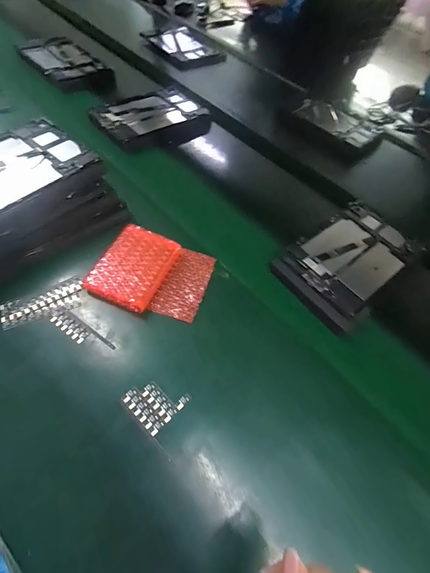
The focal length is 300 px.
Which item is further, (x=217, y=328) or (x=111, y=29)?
(x=111, y=29)

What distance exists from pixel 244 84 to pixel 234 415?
934 millimetres

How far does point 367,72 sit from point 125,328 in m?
1.74

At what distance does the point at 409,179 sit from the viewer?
2.646 feet

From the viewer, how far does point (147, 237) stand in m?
0.46

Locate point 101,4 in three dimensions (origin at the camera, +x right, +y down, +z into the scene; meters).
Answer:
(-0.489, -1.212, 1.303)

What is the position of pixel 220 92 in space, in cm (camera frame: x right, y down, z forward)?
(1.7, -58.5, 91.4)

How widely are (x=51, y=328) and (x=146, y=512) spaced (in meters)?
0.24

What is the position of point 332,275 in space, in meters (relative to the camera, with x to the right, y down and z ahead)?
(0.182, -0.017, 0.471)

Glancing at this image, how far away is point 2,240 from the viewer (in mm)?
400

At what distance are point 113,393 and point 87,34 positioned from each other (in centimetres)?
115.0

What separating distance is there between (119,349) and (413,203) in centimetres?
84.3

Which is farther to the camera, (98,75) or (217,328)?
(98,75)

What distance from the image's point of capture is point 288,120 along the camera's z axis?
83.4cm

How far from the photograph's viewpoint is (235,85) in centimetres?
91.8

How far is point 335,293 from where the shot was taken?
17.73 inches

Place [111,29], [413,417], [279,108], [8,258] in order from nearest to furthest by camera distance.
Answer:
[413,417], [8,258], [279,108], [111,29]

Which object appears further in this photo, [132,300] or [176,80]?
[176,80]

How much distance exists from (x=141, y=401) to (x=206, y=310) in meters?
0.19

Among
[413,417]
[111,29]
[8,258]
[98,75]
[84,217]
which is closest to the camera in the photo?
[413,417]

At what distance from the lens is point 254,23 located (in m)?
1.15

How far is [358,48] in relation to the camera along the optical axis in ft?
2.93

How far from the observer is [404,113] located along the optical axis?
84.9 cm
